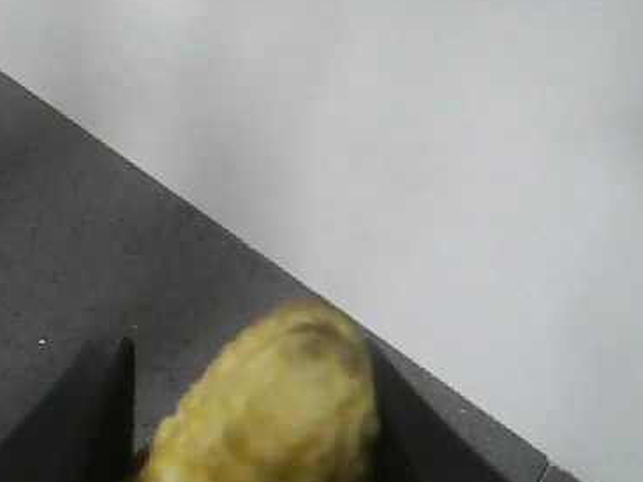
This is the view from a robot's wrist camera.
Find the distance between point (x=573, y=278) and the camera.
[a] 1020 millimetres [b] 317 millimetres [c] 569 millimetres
c
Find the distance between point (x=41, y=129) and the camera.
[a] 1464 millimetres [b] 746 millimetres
b
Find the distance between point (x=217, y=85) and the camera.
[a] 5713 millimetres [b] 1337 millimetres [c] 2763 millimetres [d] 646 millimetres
d
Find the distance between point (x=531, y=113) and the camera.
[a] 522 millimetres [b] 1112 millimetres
a
